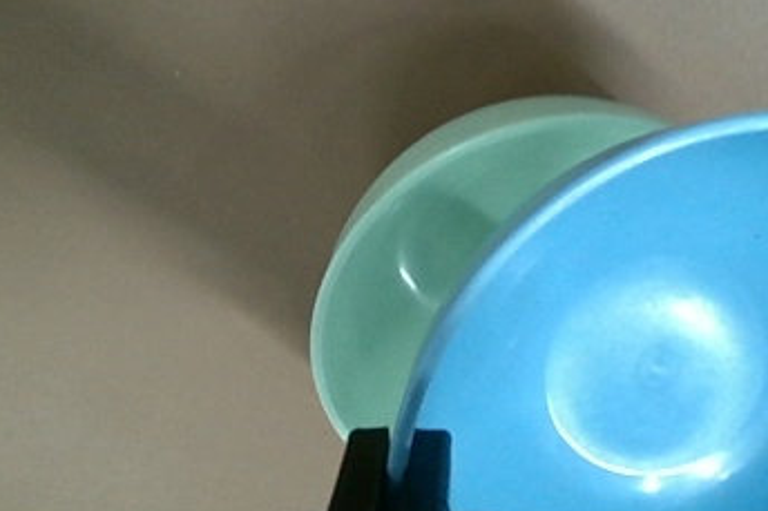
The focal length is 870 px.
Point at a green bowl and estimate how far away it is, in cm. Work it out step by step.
Position in the image: (402, 266)
Opposite edges: (315, 382), (568, 96)
Span in the image = sqrt((568 - 315)**2 + (382 - 96)**2) = 382 px
Real span ~ 10.1 cm
Depth = focal length * real span / span in the image = 870 * 10.1 / 382 = 23.0 cm
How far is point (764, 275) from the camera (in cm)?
18.7
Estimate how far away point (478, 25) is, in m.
0.249
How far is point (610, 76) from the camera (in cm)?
26.2
